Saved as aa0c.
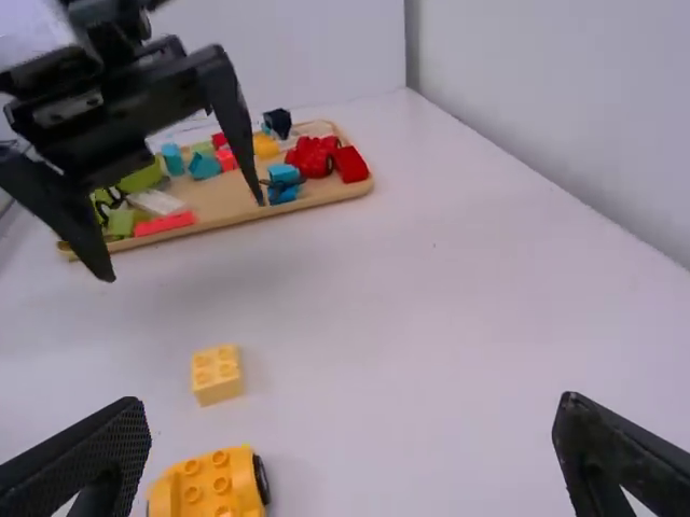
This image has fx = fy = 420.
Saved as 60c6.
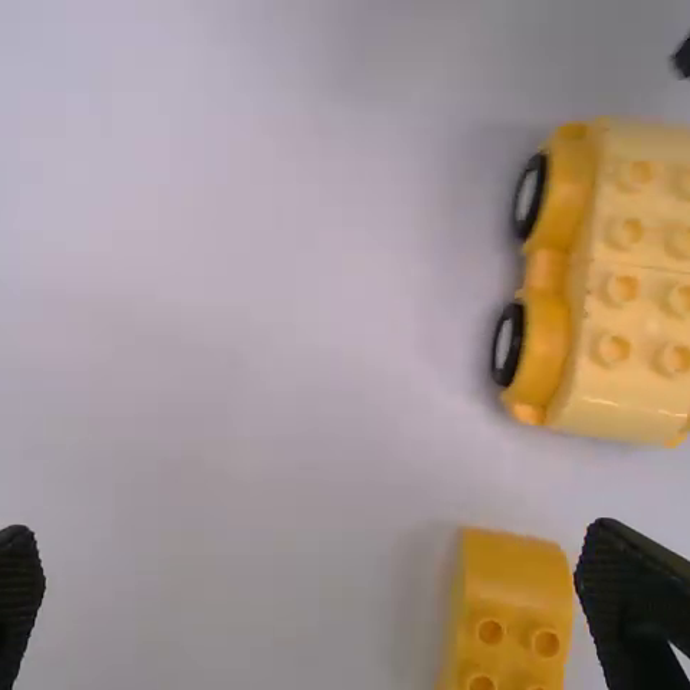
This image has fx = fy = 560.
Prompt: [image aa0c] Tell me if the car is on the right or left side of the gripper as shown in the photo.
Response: Left.

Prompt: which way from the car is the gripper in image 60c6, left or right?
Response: Left.

